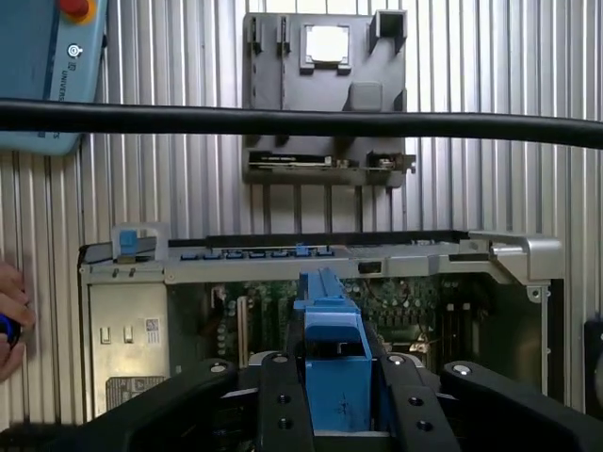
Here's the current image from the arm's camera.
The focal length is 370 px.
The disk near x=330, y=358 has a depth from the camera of 12 cm.
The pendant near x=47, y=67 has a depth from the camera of 44 cm.
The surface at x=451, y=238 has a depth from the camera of 46 cm.
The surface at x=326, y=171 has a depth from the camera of 48 cm.
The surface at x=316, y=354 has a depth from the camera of 12 cm.
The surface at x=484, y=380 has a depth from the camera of 10 cm.
